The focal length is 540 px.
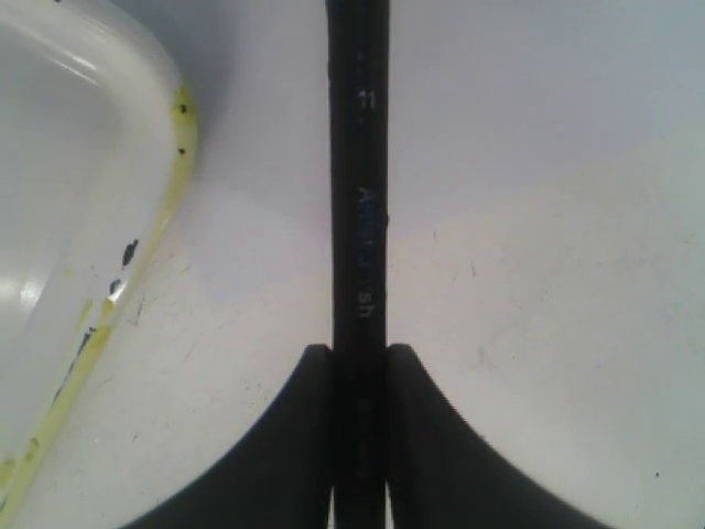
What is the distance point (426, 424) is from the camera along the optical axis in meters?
0.084

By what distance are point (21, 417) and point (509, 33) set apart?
0.178 metres

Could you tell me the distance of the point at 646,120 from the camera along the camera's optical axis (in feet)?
0.603

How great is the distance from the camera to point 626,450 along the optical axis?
23.4cm

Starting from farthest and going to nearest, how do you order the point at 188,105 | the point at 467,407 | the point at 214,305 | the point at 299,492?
the point at 467,407 > the point at 214,305 > the point at 188,105 > the point at 299,492

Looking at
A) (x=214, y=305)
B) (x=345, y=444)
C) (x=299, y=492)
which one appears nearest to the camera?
(x=299, y=492)

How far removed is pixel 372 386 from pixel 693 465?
223 millimetres

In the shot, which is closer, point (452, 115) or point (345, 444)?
point (345, 444)

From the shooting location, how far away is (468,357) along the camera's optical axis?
0.643 feet

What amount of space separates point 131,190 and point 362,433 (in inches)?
3.38

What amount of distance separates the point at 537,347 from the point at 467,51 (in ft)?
0.361

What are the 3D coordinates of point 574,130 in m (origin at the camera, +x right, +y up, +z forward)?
(0.073, 0.036, 0.178)

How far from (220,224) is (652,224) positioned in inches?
6.02

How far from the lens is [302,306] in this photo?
17.3 centimetres

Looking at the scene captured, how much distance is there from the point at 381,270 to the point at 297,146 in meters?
0.064

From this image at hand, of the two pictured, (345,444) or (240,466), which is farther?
(345,444)

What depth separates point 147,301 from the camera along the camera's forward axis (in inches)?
6.26

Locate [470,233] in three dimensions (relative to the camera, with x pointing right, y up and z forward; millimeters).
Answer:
(40, 2, 180)

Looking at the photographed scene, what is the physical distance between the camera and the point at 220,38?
142 millimetres

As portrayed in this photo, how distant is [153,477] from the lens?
0.179m

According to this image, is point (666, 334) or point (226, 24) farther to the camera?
point (666, 334)

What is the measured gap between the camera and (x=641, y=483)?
0.797 ft

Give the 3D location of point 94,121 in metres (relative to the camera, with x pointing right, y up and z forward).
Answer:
(-0.064, 0.030, 0.137)
